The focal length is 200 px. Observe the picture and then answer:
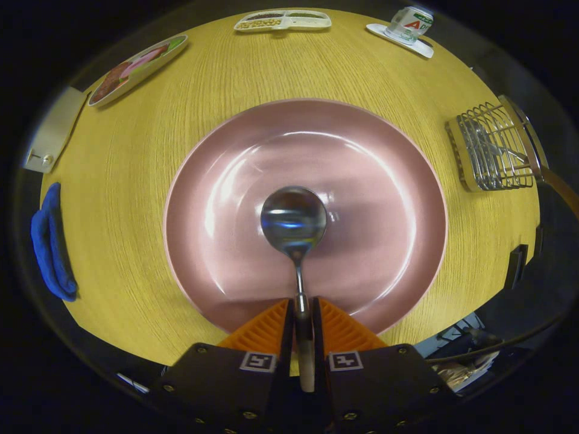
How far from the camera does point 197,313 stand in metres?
0.138

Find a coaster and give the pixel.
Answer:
(420, 48)

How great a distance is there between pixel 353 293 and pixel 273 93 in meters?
0.208

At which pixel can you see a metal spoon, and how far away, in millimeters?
(294, 222), 122 millimeters

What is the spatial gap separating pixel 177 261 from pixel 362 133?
165 mm

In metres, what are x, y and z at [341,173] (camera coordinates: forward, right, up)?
(0.138, 0.038, 0.037)

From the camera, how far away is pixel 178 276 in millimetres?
109

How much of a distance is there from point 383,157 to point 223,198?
4.87 inches

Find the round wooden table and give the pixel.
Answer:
(122, 198)

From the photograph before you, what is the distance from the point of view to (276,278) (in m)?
0.138

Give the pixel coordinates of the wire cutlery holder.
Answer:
[495, 154]

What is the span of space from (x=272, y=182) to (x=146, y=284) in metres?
0.154

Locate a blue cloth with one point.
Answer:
(51,244)

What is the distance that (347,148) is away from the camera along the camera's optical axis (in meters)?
0.135

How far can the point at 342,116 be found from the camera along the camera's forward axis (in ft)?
0.387

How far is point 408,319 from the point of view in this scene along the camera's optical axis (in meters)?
0.146

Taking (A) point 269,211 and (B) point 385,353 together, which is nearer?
(B) point 385,353

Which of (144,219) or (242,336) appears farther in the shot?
(144,219)

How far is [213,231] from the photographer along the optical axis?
0.135 m

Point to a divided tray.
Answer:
(282, 20)

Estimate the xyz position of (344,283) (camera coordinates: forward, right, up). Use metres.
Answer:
(0.139, 0.041, -0.059)

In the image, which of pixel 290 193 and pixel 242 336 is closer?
pixel 242 336

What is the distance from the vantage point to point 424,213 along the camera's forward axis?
0.131 m
